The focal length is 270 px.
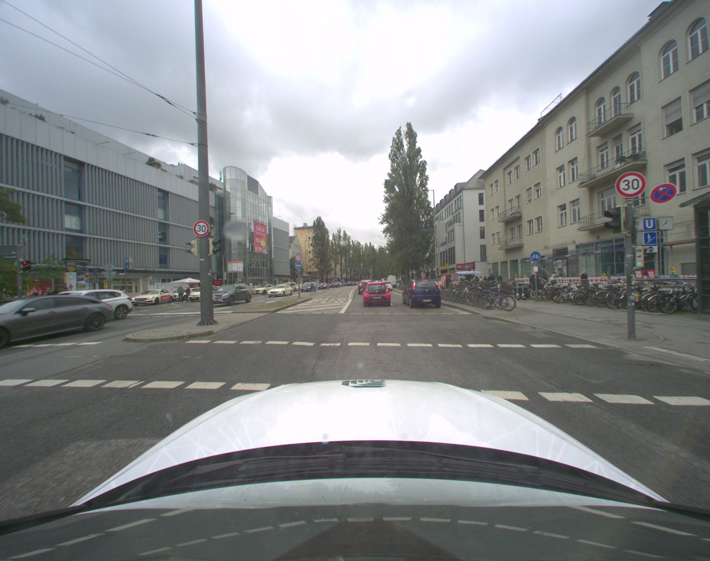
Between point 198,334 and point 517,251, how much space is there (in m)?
38.0

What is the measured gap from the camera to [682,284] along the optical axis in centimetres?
936

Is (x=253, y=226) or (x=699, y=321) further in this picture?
(x=253, y=226)

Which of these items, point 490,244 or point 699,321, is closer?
point 699,321

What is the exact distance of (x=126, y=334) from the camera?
8.99 meters

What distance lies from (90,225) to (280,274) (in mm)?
45796

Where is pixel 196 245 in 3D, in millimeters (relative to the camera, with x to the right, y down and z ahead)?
(-30790, -6310, 49920)

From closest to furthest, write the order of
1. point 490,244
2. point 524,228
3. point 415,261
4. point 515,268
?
point 524,228 → point 515,268 → point 490,244 → point 415,261

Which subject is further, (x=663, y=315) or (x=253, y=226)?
(x=253, y=226)

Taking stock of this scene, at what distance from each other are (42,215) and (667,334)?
50.4 metres

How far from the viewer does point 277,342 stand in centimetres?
680

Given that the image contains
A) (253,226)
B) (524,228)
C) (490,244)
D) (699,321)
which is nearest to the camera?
(699,321)

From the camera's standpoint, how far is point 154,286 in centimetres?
4379

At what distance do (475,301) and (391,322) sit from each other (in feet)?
19.8

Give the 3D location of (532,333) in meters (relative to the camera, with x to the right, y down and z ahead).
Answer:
(4.65, 1.46, 7.14)

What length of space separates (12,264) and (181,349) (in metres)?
17.7

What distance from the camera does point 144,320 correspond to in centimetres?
1388

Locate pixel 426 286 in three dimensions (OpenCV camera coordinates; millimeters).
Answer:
(3559, 404, 14178)

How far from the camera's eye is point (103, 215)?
35.6m

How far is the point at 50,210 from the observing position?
1201 inches

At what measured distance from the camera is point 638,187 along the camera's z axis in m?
6.20

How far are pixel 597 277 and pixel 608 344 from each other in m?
21.2

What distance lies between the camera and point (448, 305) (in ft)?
51.2
